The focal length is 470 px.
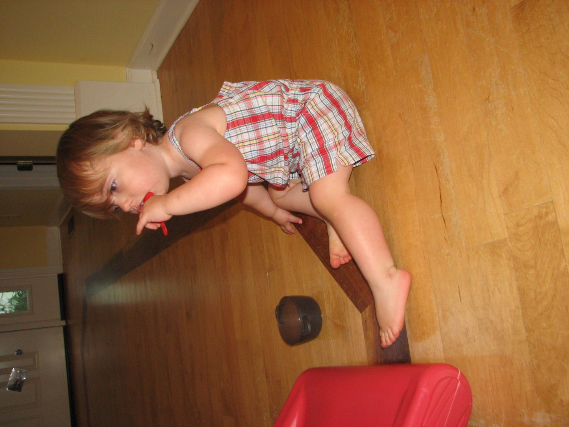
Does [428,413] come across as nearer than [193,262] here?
Yes

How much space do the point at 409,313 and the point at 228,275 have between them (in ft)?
3.22

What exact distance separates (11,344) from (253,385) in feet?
12.4

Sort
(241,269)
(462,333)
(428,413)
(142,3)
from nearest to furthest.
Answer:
(428,413), (462,333), (241,269), (142,3)

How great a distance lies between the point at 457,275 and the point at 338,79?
631 millimetres

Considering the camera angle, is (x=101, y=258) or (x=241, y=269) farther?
(x=101, y=258)

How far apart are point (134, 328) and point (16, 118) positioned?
1.45m

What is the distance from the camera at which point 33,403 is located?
173 inches

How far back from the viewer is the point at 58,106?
238 cm

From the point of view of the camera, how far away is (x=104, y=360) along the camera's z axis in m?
3.67

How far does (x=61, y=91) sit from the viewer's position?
94.4 inches

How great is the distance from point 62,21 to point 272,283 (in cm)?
162

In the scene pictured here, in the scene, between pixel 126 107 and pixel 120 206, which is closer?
pixel 120 206

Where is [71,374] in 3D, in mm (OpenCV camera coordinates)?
(-2137, 1617, 4695)

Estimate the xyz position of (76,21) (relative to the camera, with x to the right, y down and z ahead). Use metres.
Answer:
(-0.98, -0.90, 2.19)

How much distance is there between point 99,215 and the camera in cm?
128

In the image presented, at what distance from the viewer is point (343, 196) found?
3.48 ft

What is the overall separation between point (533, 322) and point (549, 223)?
16 centimetres

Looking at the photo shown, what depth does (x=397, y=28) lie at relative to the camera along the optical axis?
1.06 metres

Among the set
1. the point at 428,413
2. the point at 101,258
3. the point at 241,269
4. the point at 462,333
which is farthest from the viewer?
the point at 101,258

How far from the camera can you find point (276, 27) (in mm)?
1544

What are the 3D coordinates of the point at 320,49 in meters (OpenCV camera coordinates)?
(0.10, -0.47, 1.34)

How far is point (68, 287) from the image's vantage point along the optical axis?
4645 mm
